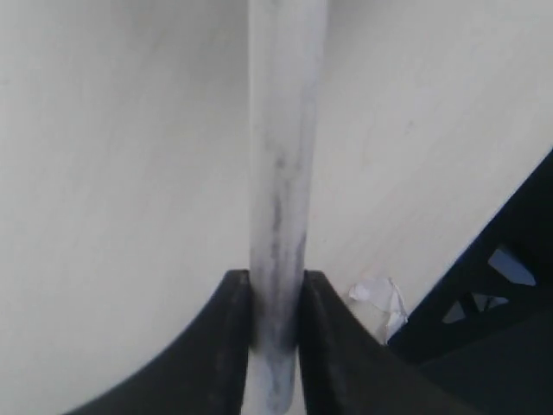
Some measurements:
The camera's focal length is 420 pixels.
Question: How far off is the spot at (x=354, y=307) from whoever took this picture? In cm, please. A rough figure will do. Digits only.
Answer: 25

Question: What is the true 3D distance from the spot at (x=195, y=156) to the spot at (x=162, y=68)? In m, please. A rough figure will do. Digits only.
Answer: 0.04

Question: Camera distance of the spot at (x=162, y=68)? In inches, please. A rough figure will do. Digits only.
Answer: 8

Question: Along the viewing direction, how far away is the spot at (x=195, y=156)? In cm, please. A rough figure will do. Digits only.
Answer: 22

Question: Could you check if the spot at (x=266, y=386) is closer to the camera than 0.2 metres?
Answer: Yes.

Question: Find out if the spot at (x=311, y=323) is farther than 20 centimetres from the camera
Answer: No.

